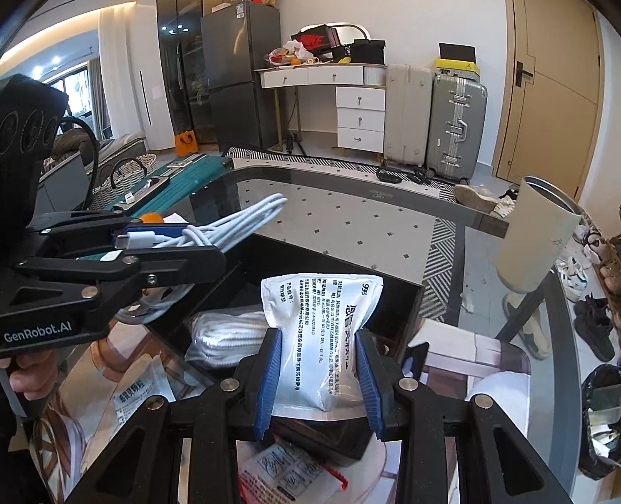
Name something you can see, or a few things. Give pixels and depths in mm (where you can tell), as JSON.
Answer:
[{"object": "glass table", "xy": [348, 219]}, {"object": "cream bin", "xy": [535, 240], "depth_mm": 192}, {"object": "white wrapped pack", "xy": [227, 333], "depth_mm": 145}, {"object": "red-edged packet", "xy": [294, 477], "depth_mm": 101}, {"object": "black open box", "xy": [406, 302], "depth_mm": 169}, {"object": "white printed sachet", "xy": [321, 319], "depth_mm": 124}]

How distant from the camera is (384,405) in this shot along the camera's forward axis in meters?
0.067

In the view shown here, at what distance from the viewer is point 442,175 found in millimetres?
1504

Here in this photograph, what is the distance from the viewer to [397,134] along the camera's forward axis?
1525 mm

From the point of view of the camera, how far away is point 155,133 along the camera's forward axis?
102.68 inches

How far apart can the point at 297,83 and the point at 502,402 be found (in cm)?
200.7

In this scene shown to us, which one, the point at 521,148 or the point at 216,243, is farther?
the point at 521,148

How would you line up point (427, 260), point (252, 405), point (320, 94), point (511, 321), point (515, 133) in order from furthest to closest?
1. point (320, 94)
2. point (515, 133)
3. point (427, 260)
4. point (511, 321)
5. point (252, 405)

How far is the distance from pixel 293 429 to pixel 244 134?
7.638 feet

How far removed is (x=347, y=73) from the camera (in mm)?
1395

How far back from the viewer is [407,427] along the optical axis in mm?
58

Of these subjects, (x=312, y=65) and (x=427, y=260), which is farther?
(x=312, y=65)

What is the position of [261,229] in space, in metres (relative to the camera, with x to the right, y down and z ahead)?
(-0.070, -0.032, 0.360)

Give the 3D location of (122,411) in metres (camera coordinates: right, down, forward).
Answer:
(-0.167, 0.132, 0.144)

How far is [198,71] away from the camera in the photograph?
1.872m

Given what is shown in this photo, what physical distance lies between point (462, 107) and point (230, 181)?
57.21 inches

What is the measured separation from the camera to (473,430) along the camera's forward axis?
49mm

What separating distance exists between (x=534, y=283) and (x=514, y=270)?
33 millimetres
